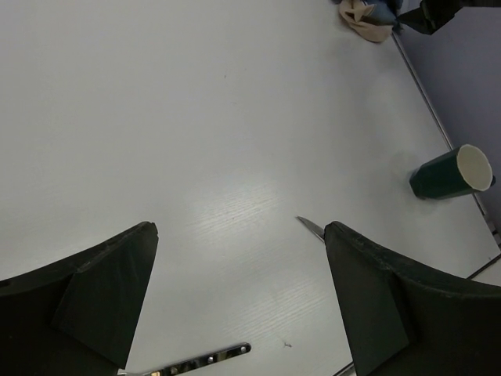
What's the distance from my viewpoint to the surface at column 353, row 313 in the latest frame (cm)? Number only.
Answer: 11.0
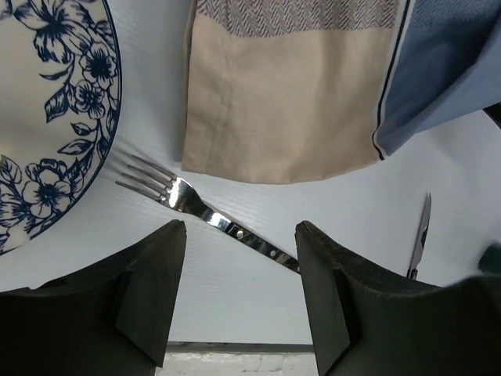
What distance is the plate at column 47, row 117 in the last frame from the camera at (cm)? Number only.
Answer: 16.8
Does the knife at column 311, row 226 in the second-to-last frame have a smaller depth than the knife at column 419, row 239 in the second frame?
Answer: No.
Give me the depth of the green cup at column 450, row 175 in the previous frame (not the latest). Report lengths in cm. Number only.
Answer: 51.2
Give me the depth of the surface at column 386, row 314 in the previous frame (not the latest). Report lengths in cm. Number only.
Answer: 8.3
